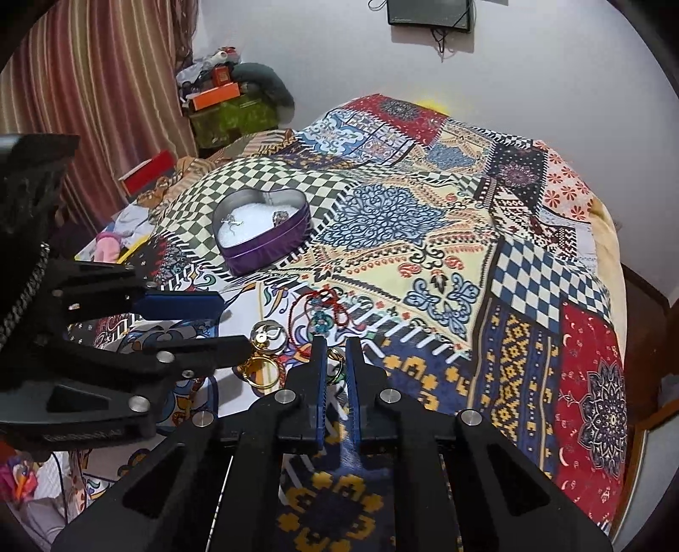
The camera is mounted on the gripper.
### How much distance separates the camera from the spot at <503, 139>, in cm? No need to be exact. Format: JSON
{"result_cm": 49}

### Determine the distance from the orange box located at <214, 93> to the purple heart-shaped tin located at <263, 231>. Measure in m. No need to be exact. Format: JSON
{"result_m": 1.47}

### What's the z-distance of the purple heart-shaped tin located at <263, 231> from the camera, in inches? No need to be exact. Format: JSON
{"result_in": 9}

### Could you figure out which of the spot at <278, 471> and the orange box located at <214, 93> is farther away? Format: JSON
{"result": "orange box located at <214, 93>"}

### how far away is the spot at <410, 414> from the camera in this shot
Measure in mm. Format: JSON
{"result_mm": 69}

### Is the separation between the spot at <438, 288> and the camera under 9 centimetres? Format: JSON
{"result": false}

